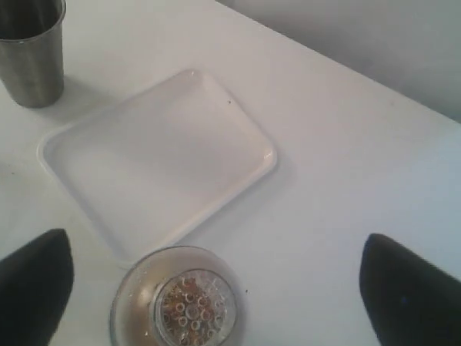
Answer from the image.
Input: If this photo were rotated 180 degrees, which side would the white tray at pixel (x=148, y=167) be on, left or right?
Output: Right.
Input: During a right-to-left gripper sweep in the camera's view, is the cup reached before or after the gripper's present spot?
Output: After.
